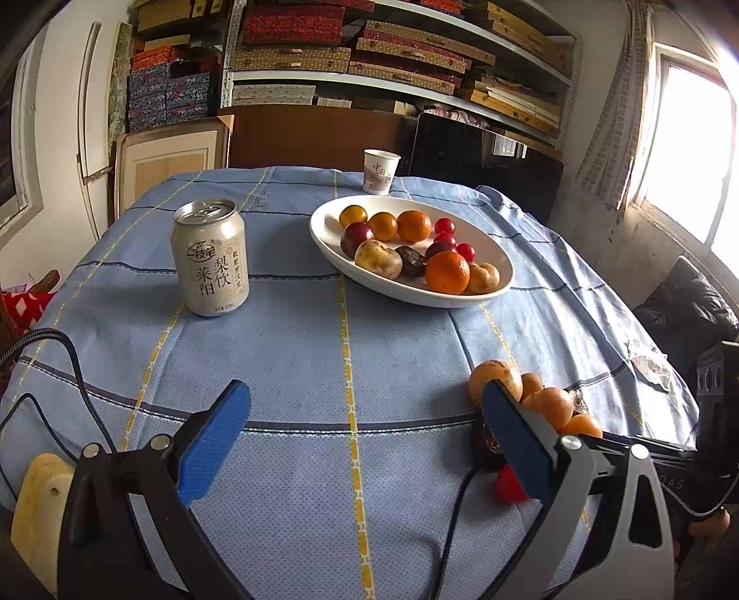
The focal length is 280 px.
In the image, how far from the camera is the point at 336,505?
13.2cm

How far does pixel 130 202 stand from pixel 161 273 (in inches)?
50.94

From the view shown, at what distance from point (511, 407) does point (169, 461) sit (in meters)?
0.11

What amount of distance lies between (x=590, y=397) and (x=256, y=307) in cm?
35.3

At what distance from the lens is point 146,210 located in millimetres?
356

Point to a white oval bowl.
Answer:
[319,231]

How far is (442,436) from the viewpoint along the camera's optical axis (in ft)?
0.59

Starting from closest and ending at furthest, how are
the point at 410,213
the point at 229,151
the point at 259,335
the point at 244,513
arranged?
the point at 244,513 < the point at 259,335 < the point at 410,213 < the point at 229,151

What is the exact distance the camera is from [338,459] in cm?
15.7

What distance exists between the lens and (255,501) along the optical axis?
4.91 inches

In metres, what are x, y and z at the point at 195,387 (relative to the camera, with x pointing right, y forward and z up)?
(-0.124, 0.174, -0.061)

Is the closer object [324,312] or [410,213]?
[324,312]

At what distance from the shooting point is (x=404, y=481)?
150mm

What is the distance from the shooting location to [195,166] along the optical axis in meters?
1.03

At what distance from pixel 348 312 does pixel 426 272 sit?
0.09m

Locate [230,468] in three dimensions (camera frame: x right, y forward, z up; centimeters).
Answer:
(-8.2, 13.7, -9.9)

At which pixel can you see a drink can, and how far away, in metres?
(210, 259), 0.191 metres

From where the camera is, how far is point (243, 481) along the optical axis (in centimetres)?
13.3

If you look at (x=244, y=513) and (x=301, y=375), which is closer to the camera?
(x=244, y=513)

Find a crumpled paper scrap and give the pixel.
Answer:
(649, 367)

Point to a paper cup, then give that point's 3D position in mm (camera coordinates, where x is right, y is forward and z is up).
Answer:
[380, 172], at (29, 510, 257)
